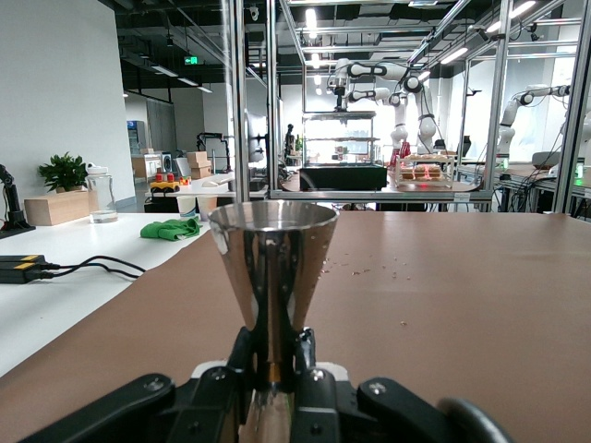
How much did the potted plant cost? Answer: I can't tell from the photo
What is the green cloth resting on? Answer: The white tabletop
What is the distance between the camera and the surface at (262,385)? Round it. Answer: about 0.14 meters
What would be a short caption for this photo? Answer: Gripper holding a metal jigger in a robotics lab
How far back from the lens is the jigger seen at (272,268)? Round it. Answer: about 0.12 meters
